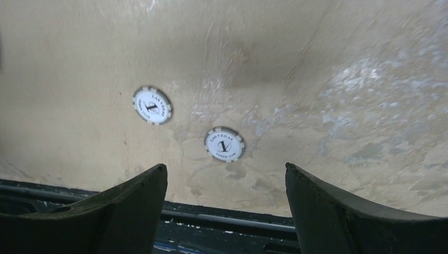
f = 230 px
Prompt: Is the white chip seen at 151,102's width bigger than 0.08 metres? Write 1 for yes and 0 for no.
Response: 0

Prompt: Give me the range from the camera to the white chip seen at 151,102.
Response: about 212 millimetres

